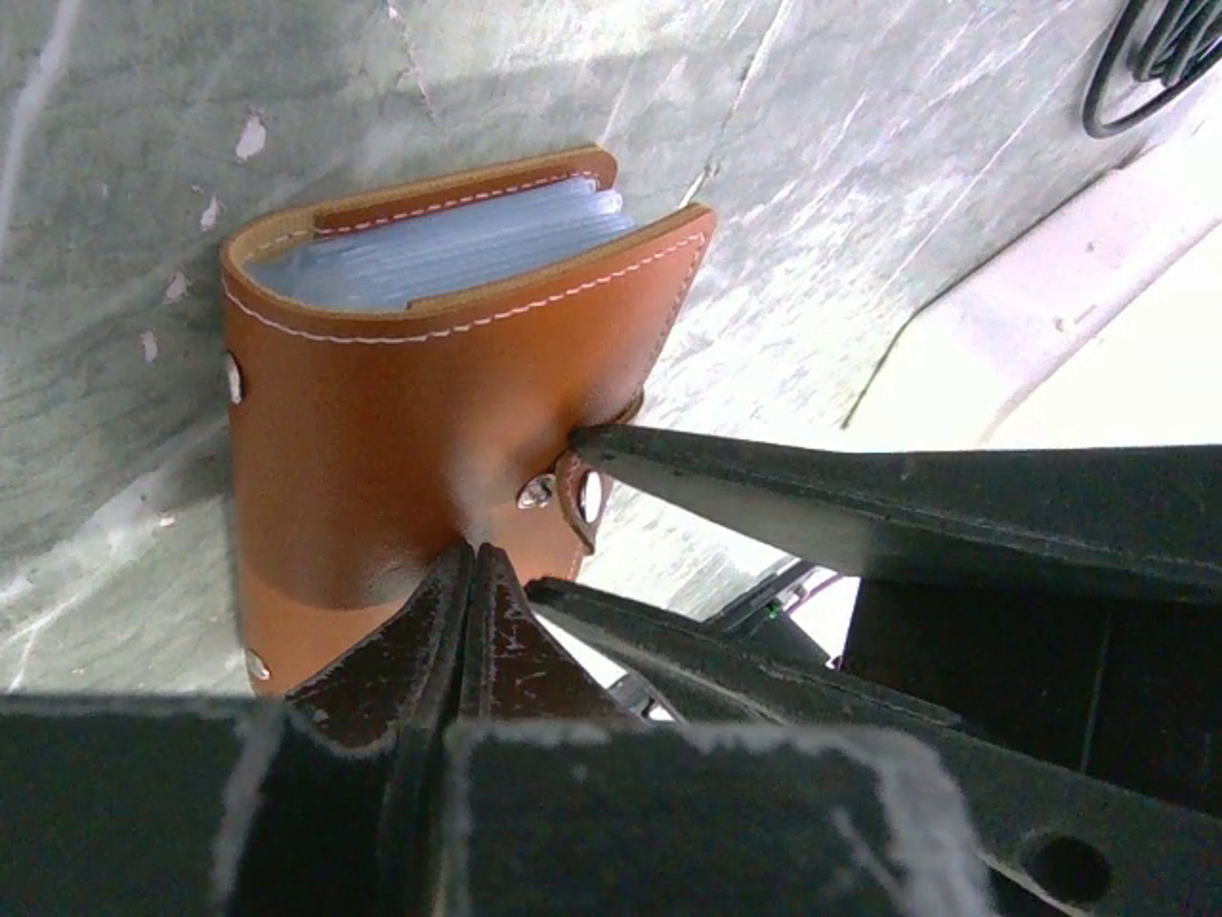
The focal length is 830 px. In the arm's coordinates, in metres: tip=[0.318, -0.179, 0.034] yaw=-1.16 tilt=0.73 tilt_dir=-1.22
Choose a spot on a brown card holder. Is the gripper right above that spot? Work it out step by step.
Brown card holder: at (407, 411)
Where the gripper would land: (385, 467)
Gap right in the picture ≈ -0.010 m (measured parallel to the ground, though from here the point appears right of the landing spot)
Gap up in the picture ≈ 0.048 m
Picture right, in the arm's axes = (cos(yaw), sin(yaw)) = (cos(-1.16), sin(-1.16)) = (0.399, -0.917)
Picture up, in the arm's axes = (-sin(yaw), cos(yaw)) = (0.917, 0.399)
Move = gap right × picture right + gap up × picture up = -0.010 × (0.399, -0.917) + 0.048 × (0.917, 0.399) = (0.040, 0.028) m
Goal = tip + move = (0.318, -0.179) + (0.040, 0.028) = (0.358, -0.151) m
Length of the move = √(0.040² + 0.028²) = 0.049 m
Lined up (within 0.02 m)? 0.049 ≥ 0.02, so no
